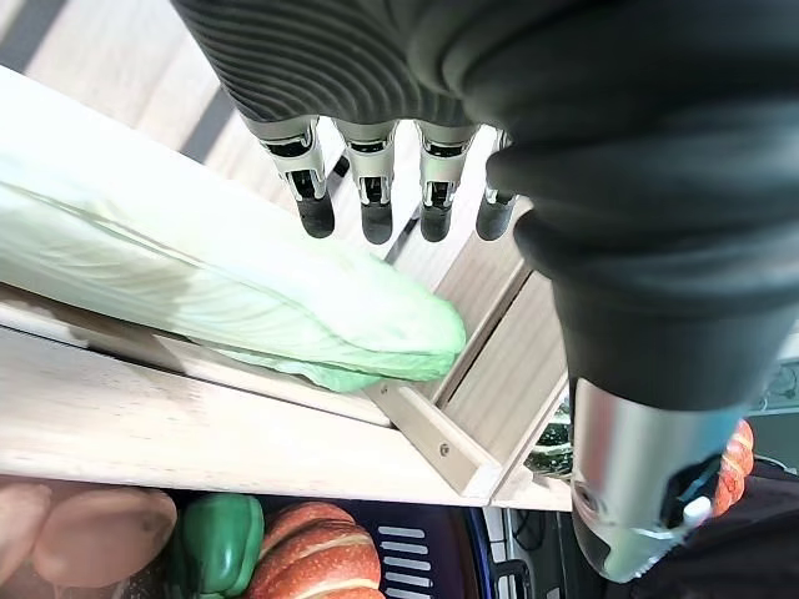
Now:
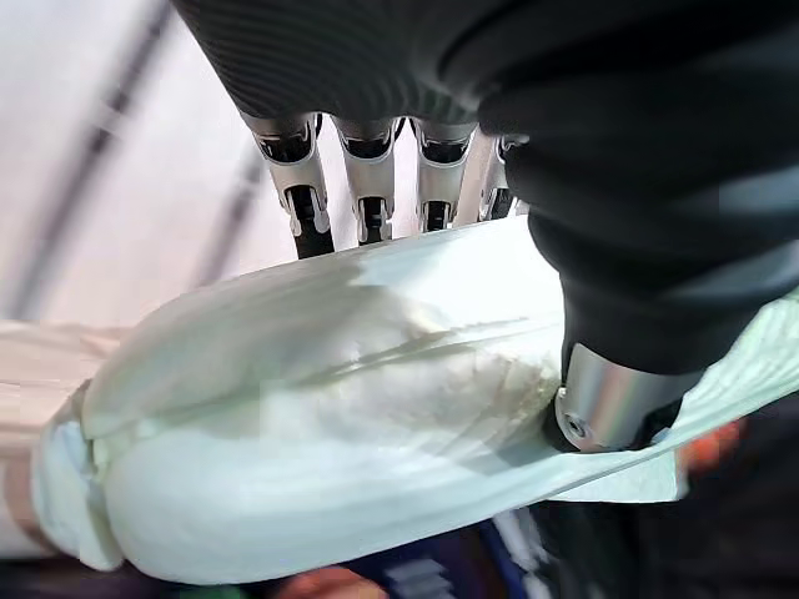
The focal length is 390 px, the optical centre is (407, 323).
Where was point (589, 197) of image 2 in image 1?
on the gripper
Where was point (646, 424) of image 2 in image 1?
on the gripper
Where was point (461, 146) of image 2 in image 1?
on the gripper
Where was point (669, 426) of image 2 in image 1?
on the gripper
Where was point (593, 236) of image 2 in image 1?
on the gripper
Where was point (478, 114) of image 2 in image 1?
on the gripper
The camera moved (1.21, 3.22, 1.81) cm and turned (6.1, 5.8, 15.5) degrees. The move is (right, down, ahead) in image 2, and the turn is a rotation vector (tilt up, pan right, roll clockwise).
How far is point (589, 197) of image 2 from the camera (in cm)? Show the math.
Match in image 1: it moves with the camera, so can't triangulate
Depth ≈ 4.9 cm
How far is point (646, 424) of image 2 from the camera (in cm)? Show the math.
Match in image 1: it moves with the camera, so can't triangulate
Depth ≈ 8.5 cm
